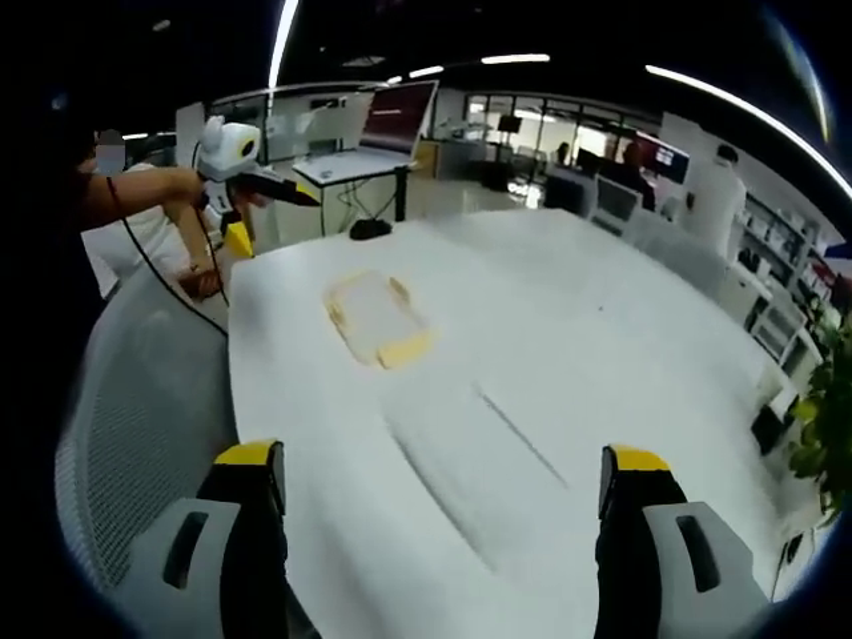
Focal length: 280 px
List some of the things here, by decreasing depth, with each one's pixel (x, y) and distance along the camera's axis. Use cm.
- black monitor: [507, 123]; 389.3 cm
- black monitor: [587, 161]; 378.7 cm
- gray mesh chair: [617, 204]; 178.4 cm
- black monitor: [396, 116]; 64.5 cm
- laptop: [396, 119]; 64.4 cm
- black computer mouse: [369, 228]; 60.4 cm

